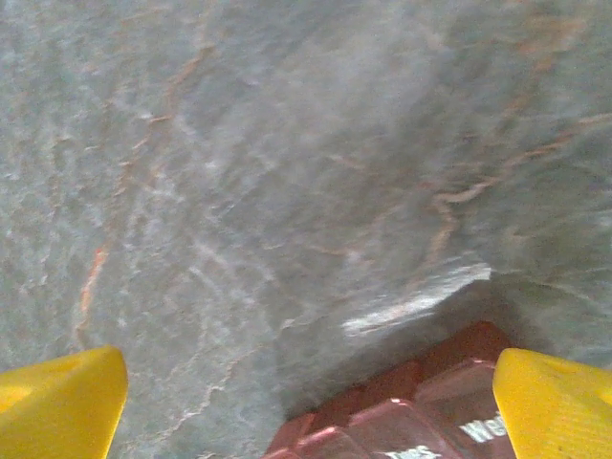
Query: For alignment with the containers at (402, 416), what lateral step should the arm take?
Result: It's 2.9 cm to the right.
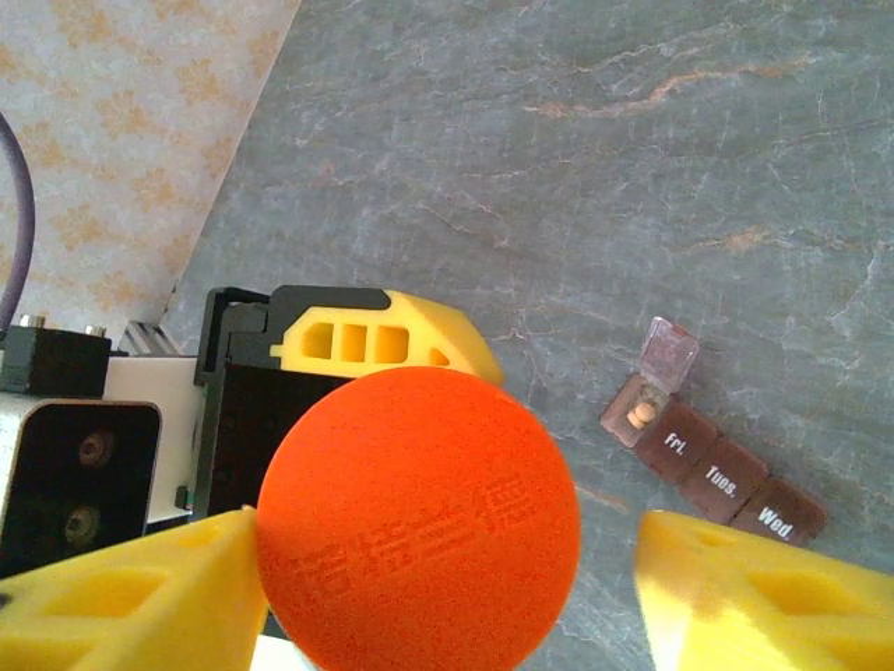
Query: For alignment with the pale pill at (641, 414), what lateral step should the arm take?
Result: It's 10.8 cm to the right.
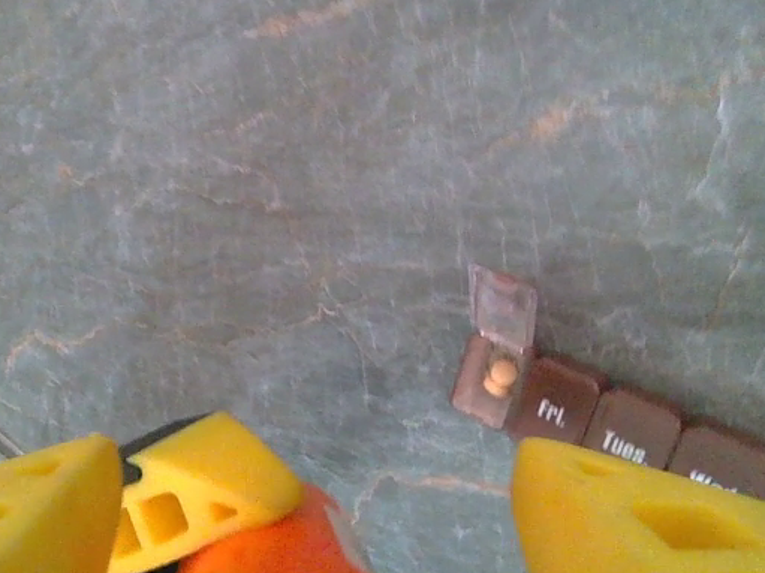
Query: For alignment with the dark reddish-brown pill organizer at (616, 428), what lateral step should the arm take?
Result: It's 11.3 cm to the right.
